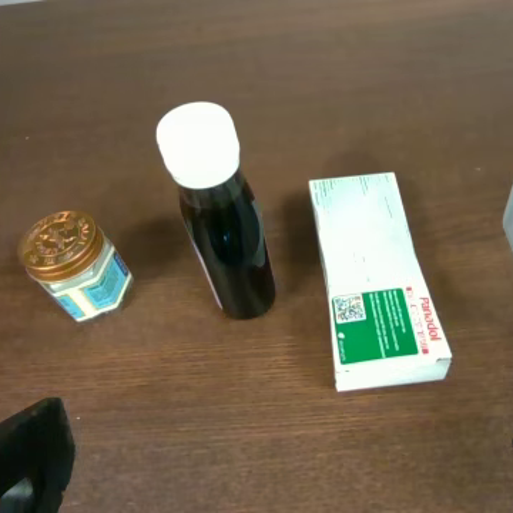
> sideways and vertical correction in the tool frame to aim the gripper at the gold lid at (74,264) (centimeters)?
left by 10.9 cm / down by 3.0 cm
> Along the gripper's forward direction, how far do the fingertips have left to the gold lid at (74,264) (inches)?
5.1 in
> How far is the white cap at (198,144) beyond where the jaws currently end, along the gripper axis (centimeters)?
10.3 cm
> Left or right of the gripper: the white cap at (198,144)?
left
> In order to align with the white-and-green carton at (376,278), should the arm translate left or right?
right
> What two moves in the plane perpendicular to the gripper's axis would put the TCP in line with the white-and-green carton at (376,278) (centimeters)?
right by 3.8 cm / down by 3.5 cm
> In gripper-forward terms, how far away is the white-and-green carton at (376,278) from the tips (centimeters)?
12.5 cm
